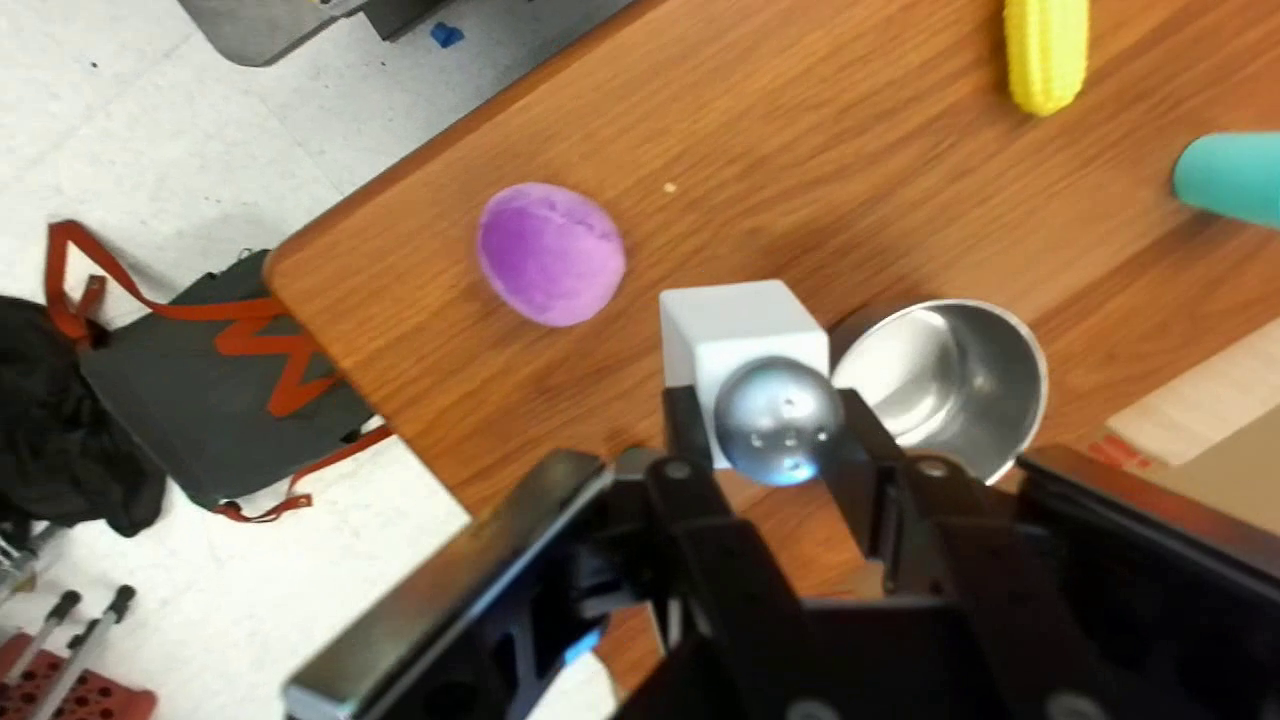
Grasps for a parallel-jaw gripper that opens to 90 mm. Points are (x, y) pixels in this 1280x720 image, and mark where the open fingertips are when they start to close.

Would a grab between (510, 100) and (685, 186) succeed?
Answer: No

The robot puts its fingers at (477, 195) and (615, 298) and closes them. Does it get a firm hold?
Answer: Yes

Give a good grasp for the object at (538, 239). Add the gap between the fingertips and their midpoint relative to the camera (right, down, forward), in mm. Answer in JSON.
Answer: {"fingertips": [[457, 250], [643, 245]], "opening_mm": 84, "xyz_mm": [-40, -52, 333]}

